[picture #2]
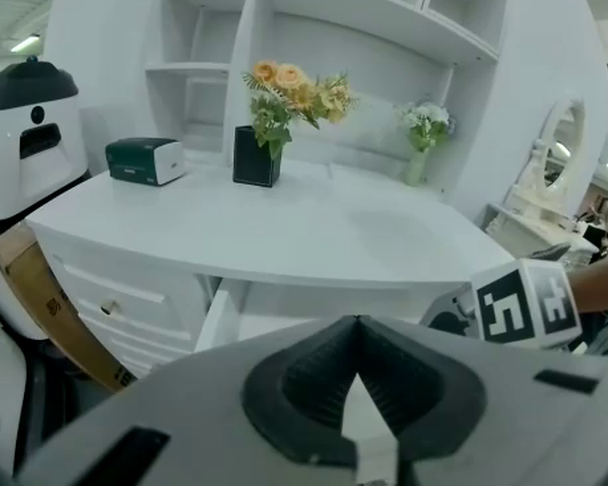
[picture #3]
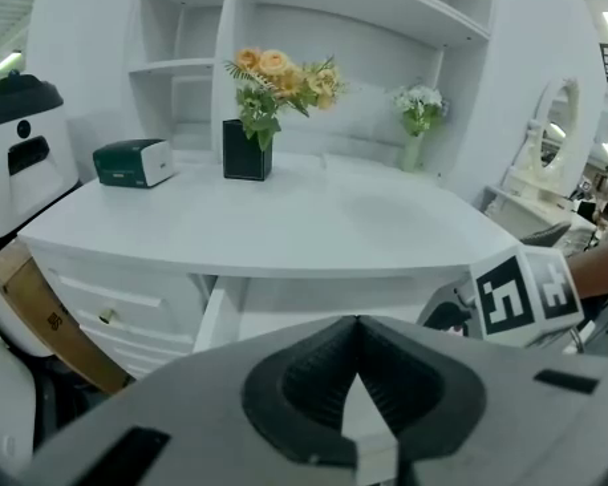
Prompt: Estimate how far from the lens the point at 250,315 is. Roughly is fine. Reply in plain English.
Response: Looks like 0.32 m.

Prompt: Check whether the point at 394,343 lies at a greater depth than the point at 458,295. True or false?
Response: false

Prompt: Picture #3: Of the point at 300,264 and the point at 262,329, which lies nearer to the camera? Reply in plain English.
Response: The point at 300,264 sits closer.

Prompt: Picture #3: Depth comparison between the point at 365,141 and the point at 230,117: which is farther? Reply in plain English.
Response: the point at 365,141

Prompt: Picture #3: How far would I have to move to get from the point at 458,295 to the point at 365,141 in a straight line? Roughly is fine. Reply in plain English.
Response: It comes to 0.68 m.

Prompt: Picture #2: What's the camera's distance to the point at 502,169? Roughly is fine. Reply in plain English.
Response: 0.66 m or so.

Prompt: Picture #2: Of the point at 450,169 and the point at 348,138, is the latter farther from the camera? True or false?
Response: true

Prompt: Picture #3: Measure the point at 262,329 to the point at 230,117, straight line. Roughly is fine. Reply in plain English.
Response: Just about 0.53 m.

